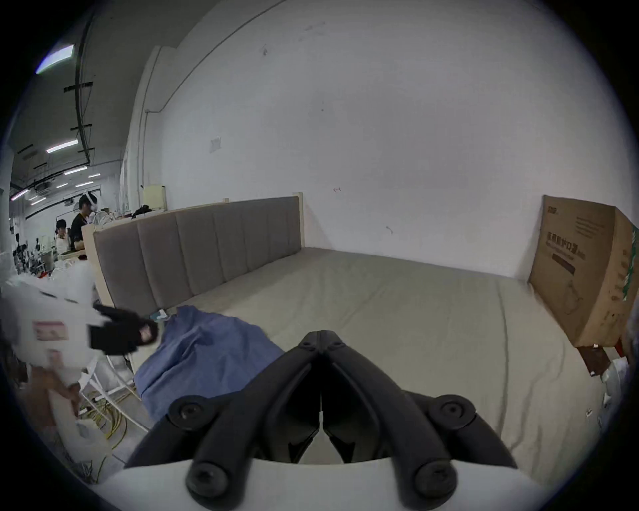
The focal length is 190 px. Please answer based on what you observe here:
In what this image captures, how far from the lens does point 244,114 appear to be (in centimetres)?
129.2

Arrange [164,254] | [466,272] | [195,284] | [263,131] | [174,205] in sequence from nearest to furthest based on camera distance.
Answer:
[164,254]
[195,284]
[466,272]
[263,131]
[174,205]

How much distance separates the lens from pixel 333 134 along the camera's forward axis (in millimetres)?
1009

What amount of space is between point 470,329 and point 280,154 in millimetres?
1464

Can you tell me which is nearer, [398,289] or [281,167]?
[398,289]

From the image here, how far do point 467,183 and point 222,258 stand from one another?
1.247m

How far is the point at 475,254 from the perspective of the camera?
0.799 m

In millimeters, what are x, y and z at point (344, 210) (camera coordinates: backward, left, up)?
(-1131, -154, 276)

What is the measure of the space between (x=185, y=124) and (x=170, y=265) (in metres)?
2.722

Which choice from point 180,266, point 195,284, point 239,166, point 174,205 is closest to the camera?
point 180,266

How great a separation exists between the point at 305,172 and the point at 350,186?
335 mm

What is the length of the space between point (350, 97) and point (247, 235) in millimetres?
1012

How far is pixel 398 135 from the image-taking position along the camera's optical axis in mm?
831

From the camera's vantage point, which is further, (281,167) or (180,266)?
(281,167)

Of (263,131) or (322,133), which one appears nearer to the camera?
(322,133)

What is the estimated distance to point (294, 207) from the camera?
3.825ft

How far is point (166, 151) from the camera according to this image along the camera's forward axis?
2.328 meters

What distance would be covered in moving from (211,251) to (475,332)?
1003mm

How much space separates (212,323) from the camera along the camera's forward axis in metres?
0.481

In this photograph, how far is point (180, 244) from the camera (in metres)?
0.588

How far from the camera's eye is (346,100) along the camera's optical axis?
891 mm

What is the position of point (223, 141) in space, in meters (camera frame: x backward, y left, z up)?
(-1.504, 0.958, 1.133)

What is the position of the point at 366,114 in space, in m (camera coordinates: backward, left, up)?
(-0.871, -0.273, 0.813)
